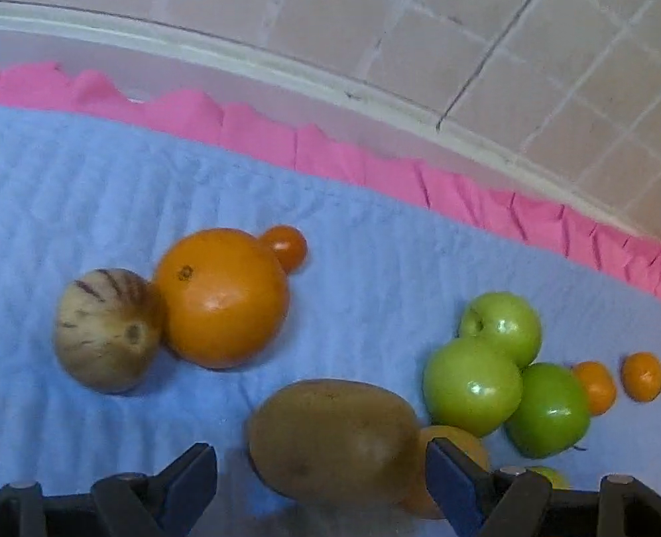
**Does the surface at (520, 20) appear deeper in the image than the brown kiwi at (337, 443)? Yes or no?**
yes

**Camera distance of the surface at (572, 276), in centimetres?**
37.4 centimetres

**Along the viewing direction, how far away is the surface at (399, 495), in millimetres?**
169 millimetres

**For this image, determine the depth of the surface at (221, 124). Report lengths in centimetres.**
29.2 centimetres

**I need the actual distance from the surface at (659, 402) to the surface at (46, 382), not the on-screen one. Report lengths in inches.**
17.1 inches

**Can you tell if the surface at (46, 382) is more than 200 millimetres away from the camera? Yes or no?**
no

